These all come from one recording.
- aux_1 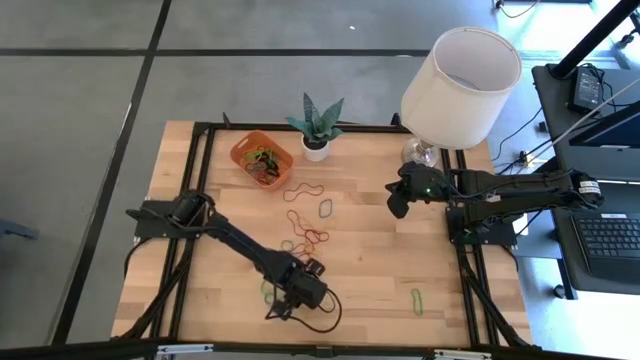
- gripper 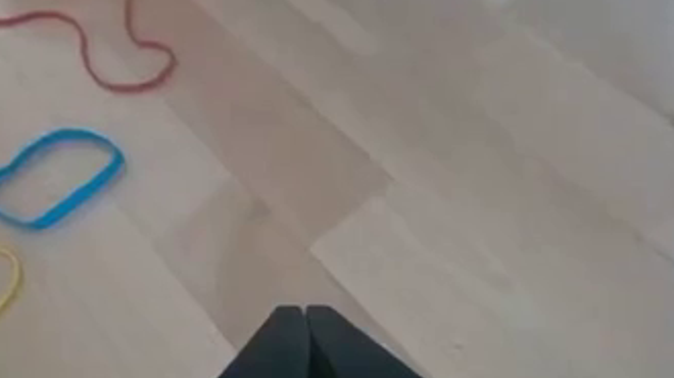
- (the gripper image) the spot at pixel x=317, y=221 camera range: 274 mm
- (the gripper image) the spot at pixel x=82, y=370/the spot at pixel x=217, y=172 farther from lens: The spot at pixel x=217, y=172
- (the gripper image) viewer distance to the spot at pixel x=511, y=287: 255 mm
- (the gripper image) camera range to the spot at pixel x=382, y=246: 267 mm
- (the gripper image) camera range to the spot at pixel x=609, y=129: 285 mm
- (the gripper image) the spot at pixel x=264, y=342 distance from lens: 88 mm
